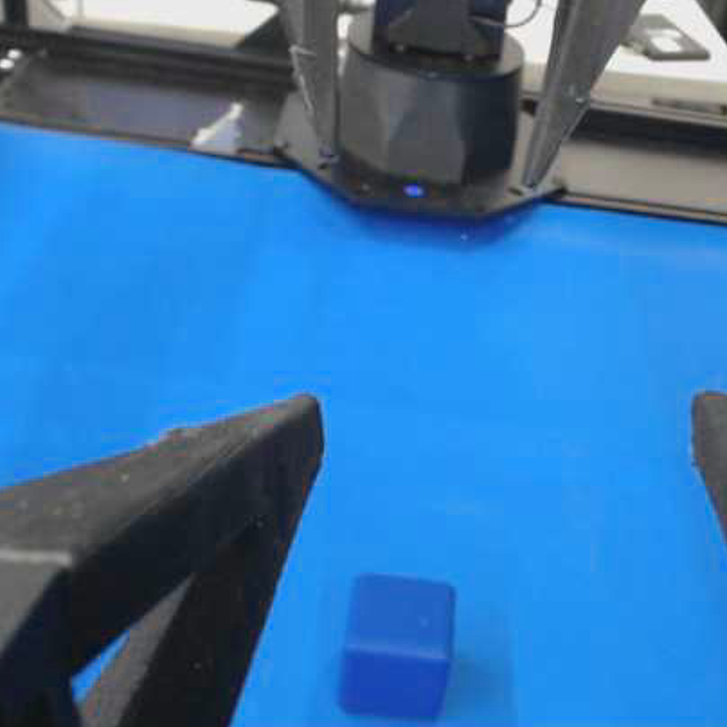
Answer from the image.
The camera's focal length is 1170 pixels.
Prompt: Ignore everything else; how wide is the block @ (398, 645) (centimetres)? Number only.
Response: 3.8

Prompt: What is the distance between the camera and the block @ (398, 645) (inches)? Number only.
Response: 16.1

